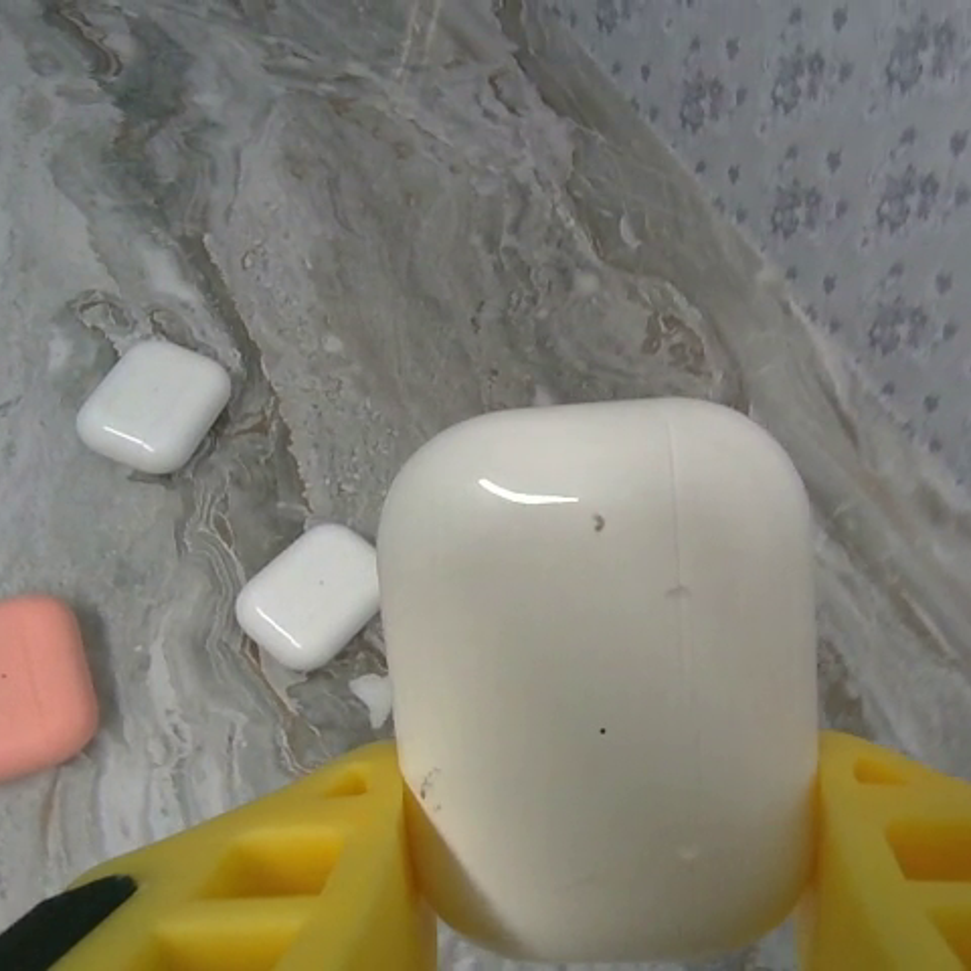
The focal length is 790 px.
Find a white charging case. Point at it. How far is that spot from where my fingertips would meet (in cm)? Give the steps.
Where the fingertips would meet: at (611, 784), depth ≈ 9.4 cm
White charging case: at (595, 567), depth ≈ 7.4 cm
Forward = object depth − fingertip depth = 7.4 − 9.4 = -2.0 cm
Right of the fingertips ≈ -0.2 cm
Down from the fingertips ≈ -2.8 cm
Distance = √(forward² + right² + down²) = √((-2.0)² + (-0.2)² + (-2.8)²) = 3.4 cm
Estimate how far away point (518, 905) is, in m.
0.077
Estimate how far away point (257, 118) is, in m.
0.452
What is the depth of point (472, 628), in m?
0.076
